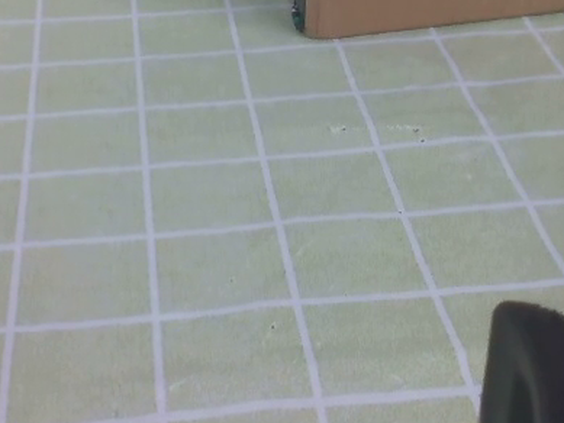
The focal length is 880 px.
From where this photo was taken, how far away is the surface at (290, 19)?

around 17.5 inches

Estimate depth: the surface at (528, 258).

around 12.9 inches

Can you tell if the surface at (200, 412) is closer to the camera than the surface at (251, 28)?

yes

